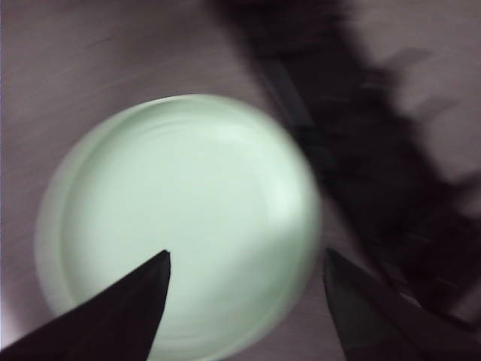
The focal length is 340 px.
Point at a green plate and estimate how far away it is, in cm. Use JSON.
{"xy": [180, 219], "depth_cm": 28.4}
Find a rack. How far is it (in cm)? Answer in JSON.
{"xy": [360, 151], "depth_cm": 32.3}
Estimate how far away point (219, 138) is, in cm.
30.4
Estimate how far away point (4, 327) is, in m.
0.247
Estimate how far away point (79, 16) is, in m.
0.298
